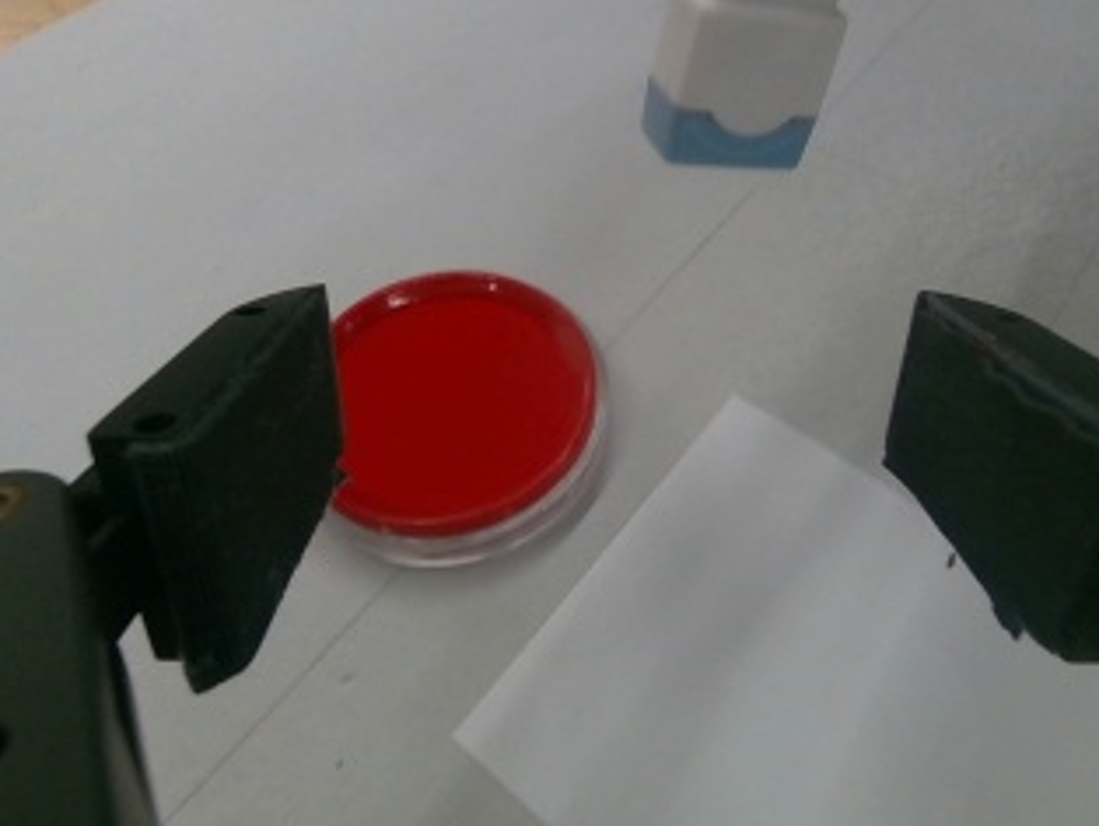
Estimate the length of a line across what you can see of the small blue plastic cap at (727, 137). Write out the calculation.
Actual size ≈ 2.6 cm
Edge pixels: (644, 117), (800, 155)
Size in pixels = √((800 − 644)² + (155 − 117)²) = 161 px
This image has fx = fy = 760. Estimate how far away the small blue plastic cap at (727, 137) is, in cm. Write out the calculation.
Distance = focal length × actual size ÷ size in pixels = 760 × 2.6 ÷ 161 = 12.3 cm
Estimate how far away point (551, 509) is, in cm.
17.7
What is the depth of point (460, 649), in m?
0.164
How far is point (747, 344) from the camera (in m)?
0.205
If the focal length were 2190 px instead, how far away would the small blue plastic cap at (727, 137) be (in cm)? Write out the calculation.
Distance = focal length × actual size ÷ size in pixels = 2190 × 2.6 ÷ 161 = 35.4 cm
